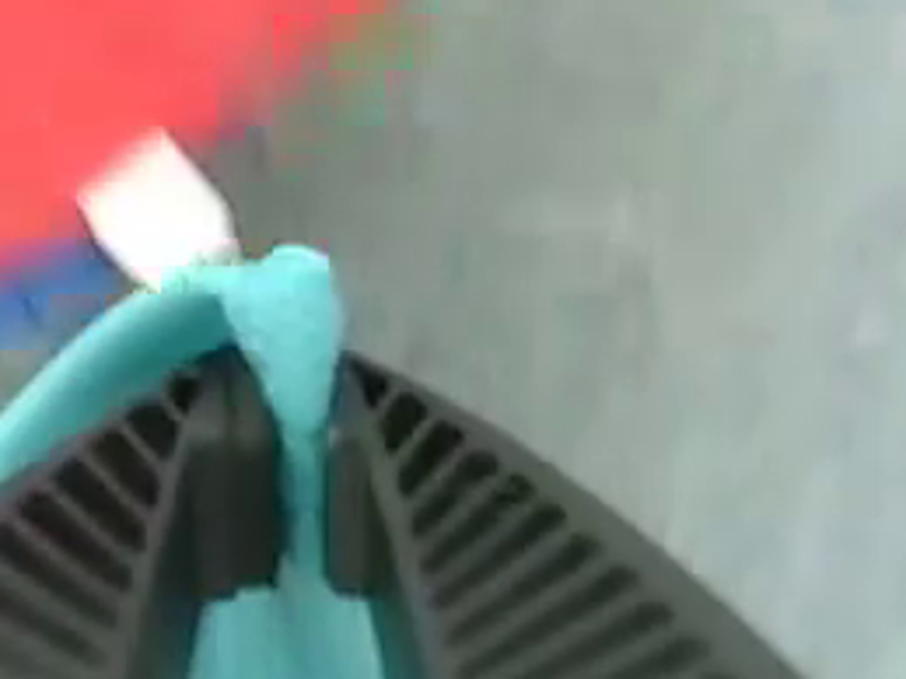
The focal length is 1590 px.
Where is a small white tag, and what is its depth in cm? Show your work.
Position in the image: (166, 204)
Endpoints: (115, 260), (210, 184)
Size in the image = √((210 − 115)² + (260 − 184)²) = 122 px
Real size ≈ 1.7 cm
Depth = focal length × real size / size in the image = 1590 × 1.7 / 122 = 22.2 cm
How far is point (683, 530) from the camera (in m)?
0.250
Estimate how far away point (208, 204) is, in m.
0.223
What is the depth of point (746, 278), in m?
0.249
